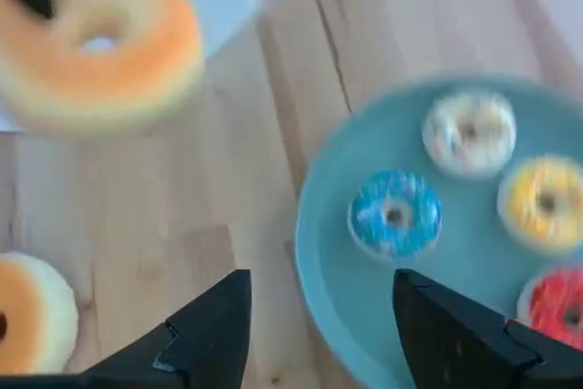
How much more must the gripper move forward for its fingers to be level with the red donut seen at (x=577, y=312)? Answer: The approach depth from the fingertips to the red donut seen at (x=577, y=312) is about 7.2 cm.
Looking down the gripper's axis, how far ahead of the tips is the yellow donut seen at (x=549, y=193)? Answer: The remaining forward travel before the fingers are even with the yellow donut seen at (x=549, y=193) is 10.6 cm.
In image terms, is the red donut seen at (x=577, y=312) left of the end effector? Answer: nope
How far ahead, along the approach direction, is the round teal plate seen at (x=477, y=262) from the gripper fingers? Answer: The forward distance from the fingertips along the tool axis to the round teal plate is 10.2 cm.
Find the gripper-frame vertical offset from the pointing axis to the red donut seen at (x=577, y=312). Answer: From the hand camera's perspective, the red donut seen at (x=577, y=312) is offset from the gripper centerline by 5.4 cm down.
